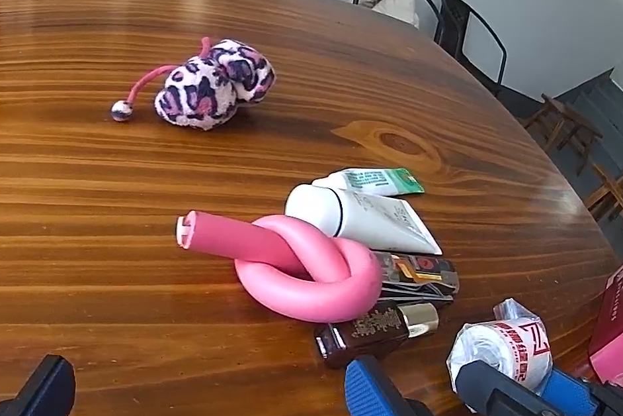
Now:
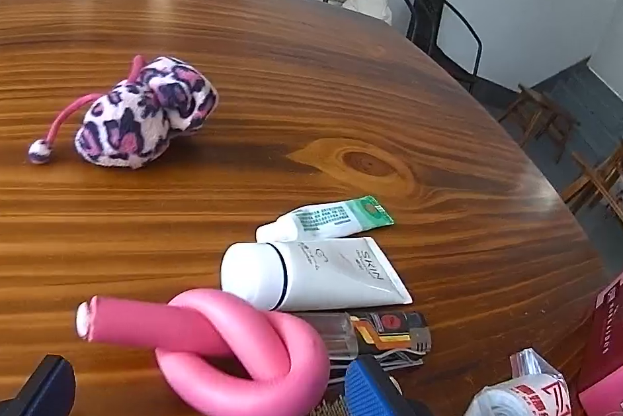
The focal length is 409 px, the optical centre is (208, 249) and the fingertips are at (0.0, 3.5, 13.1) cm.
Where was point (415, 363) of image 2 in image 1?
[445, 297]
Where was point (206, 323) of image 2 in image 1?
[280, 239]
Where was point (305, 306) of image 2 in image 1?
[355, 241]
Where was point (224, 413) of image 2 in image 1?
[293, 309]
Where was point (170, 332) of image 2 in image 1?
[251, 245]
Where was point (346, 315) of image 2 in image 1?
[388, 254]
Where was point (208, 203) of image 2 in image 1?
[269, 161]
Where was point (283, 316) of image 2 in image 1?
[342, 239]
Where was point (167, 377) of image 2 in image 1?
[245, 283]
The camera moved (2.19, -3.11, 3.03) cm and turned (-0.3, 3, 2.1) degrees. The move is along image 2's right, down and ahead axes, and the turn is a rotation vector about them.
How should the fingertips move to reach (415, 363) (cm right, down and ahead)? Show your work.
Match in image 1: (445, 297)
Lens distortion: too large to triangulate
Depth ≈ 16.1 cm
Right of the camera ≈ 9.2 cm
Down from the camera ≈ 5.1 cm
Offset = (right, down, depth) − fingertips = (9.2, 5.1, 16.1) − (0.0, 3.5, 13.1) = (9.2, 1.6, 3.0) cm
Between the fingers? no
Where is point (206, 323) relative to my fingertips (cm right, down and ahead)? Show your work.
Match in image 1: (280, 239)
Lens distortion: small
With the camera's turn undone = (280, 239) rotated by (0.3, -3, -2.1) degrees = (258, 235)
Parallax in y = 235 − 323 = -88 px
Pixels from centre = 235 − 249 = -14 px
Depth = (focal length × move down − pixels from centre × move ahead) ÷ parallax = (409 × (-3.11) − (-14) × 3.03) ÷ (-88) = (-1271.99 − (-42.42)) ÷ (-88) = -1229.57 ÷ (-88) = 14.0 cm
Right of the camera = (x − centre x) × depth ÷ focal length = (206 − 208) × 14.0 ÷ 409 = -0.1 cm
Down from the camera = (y − centre y) × depth ÷ focal length = (323 − 249) × 14.0 ÷ 409 = 2.5 cm
Offset = (right, down, depth) − fingertips = (-0.1, 2.5, 14.0) − (0.0, 3.5, 13.1) = (-0.1, -1.0, 0.9) cm
Between the fingers? maybe
